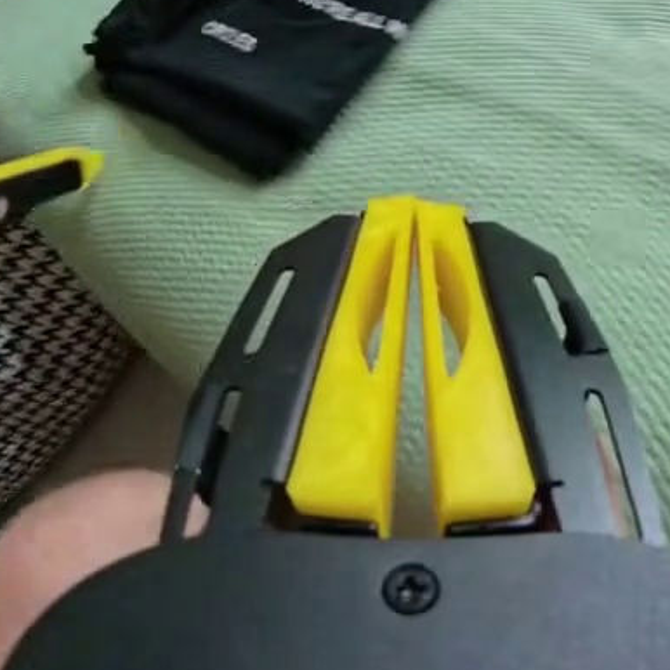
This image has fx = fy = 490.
depth at point 103,417 ... 87 cm
point 214,120 camera depth ... 33 cm
depth to point 131,283 ... 35 cm
point 532,106/point 151,266 farther from lens ... Point 151,266
